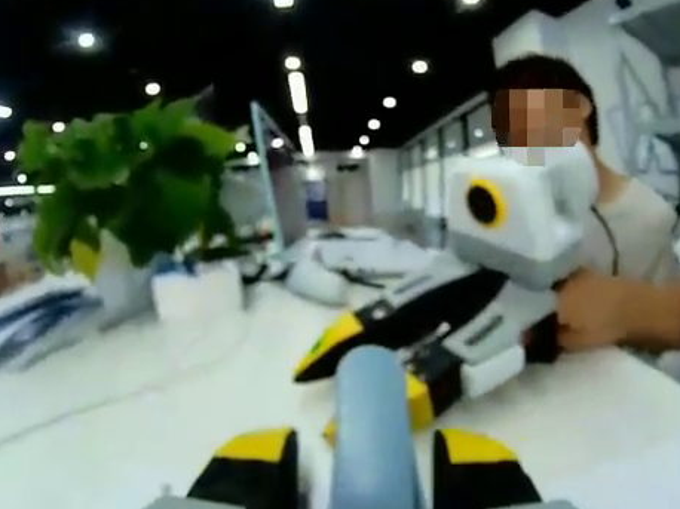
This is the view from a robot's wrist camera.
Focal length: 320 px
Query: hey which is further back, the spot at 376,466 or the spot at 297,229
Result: spot at 297,229
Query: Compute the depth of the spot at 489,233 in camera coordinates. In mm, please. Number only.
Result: 162
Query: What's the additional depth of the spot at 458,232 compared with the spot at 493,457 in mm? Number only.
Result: 116
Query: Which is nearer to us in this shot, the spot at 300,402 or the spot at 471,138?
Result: spot at 300,402
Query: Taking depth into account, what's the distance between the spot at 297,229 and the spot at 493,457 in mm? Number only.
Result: 568
